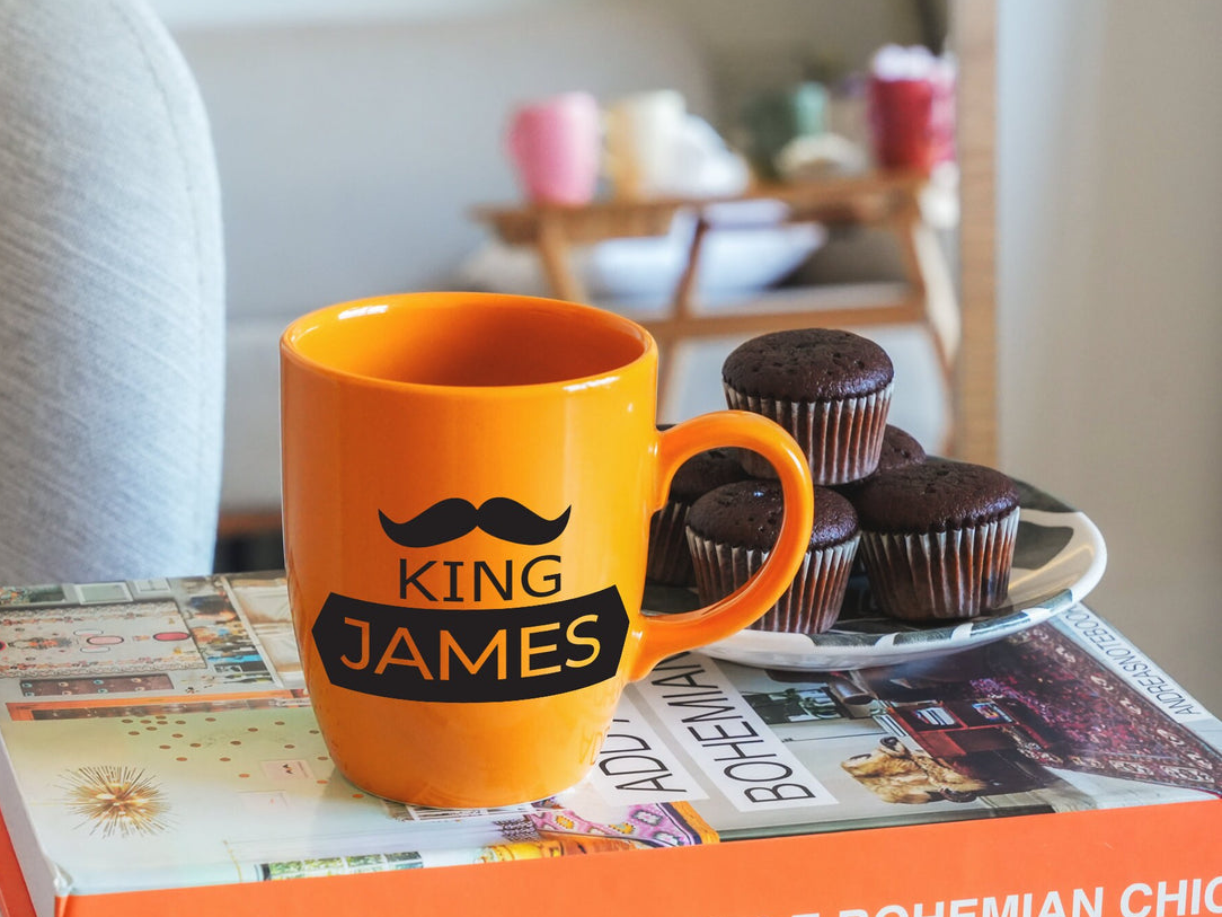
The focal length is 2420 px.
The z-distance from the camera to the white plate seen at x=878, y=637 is 61.3 centimeters.
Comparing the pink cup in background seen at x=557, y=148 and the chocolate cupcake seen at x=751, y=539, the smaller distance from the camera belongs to the chocolate cupcake.
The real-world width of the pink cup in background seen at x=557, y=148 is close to 8.1 centimeters.
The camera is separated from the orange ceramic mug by 53.5 centimeters.
